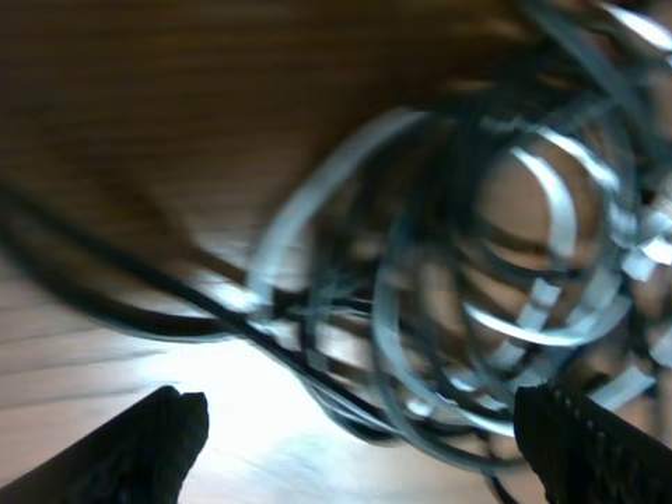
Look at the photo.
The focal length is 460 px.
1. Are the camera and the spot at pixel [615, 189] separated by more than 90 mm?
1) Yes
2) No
1
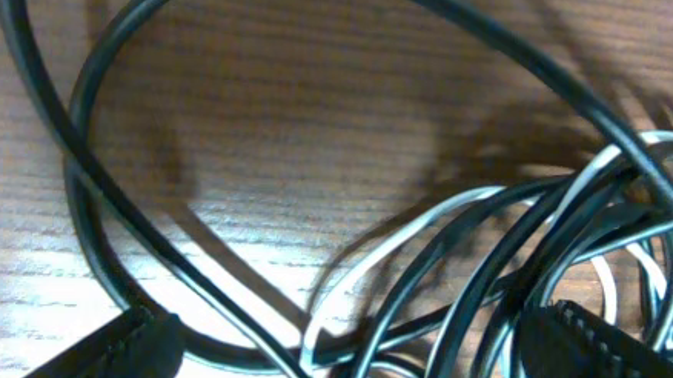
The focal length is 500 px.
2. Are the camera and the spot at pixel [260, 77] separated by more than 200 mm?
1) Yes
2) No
2
